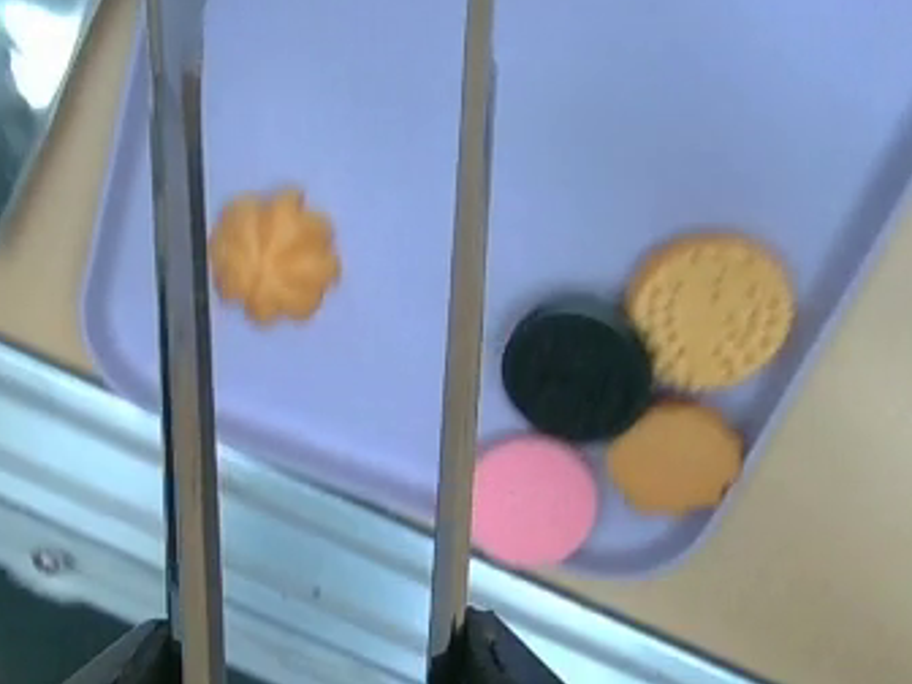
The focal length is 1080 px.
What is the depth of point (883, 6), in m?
0.28
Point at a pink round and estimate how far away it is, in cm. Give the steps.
Pixel: (536, 492)
Opposite edges: (534, 435), (534, 565)
Size in the image = 565 − 435 = 130 px
Real size ≈ 4.4 cm
Depth = focal length × real size ÷ size in the image = 1080 × 4.4 ÷ 130 = 36.6 cm
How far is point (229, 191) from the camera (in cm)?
33.5
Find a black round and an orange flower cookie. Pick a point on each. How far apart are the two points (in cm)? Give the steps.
Black round: pixel (579, 373), depth ≈ 32.7 cm
Orange flower cookie: pixel (272, 248), depth ≈ 33.3 cm
Difference across the image ≈ 10.2 cm
Depth difference = 33.3 − 32.7 = 0.6 cm
Straight-line distance = √(difference across the image² + depth difference²) = √(10.2² + 0.6²) = 10.2 cm
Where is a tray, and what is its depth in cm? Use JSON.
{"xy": [747, 31], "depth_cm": 29.3}
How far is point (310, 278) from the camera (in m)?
0.34
